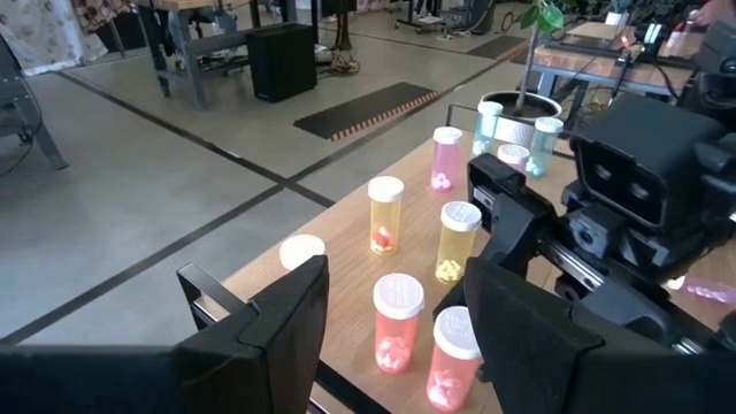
Question: Reading the image line by line, starting at the top like a page of text, which of the pink translucent medicine bottle located at <397, 289> or the yellow bottle located at <461, 213> comes earlier?
(A) the yellow bottle
(B) the pink translucent medicine bottle
Answer: A

Question: If this photo were turned upside down, which would then appear lower in it: the pink translucent medicine bottle located at <397, 289> or the yellow bottle located at <461, 213>?
(A) the yellow bottle
(B) the pink translucent medicine bottle
Answer: A

